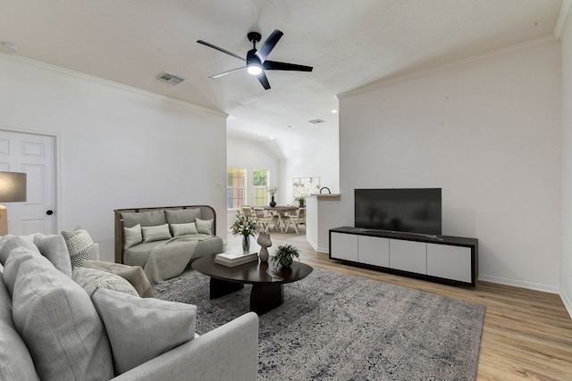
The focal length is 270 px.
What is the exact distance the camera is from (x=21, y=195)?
8.27 ft

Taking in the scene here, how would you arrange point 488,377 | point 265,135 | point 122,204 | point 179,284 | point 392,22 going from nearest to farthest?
point 488,377
point 392,22
point 179,284
point 122,204
point 265,135

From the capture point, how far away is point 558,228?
313 centimetres

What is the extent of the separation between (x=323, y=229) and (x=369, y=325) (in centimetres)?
285

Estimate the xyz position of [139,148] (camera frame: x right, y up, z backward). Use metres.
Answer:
(-2.55, 0.73, -4.77)

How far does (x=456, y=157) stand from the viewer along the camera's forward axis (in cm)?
379

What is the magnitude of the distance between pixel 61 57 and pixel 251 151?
20.6 feet

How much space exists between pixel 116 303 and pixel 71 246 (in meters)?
1.80

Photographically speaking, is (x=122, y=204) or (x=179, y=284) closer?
(x=179, y=284)

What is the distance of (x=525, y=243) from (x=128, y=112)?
6.04m

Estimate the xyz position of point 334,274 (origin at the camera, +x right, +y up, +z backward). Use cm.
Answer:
(67, -116, -378)

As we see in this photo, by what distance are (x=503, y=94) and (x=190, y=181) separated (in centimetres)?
522

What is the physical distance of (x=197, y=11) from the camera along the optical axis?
269 cm

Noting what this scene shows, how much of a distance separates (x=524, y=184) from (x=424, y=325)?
2.29 meters

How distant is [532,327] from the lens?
237 cm

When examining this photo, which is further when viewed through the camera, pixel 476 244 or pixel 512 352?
pixel 476 244

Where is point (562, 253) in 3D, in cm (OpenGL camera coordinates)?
(305, -70, -302)

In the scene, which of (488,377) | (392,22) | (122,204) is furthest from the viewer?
(122,204)

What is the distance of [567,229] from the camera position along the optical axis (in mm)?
2785

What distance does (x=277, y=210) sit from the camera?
300 inches

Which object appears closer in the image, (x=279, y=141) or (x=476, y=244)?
(x=476, y=244)

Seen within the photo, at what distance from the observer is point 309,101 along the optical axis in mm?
5336

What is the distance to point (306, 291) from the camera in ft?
10.3
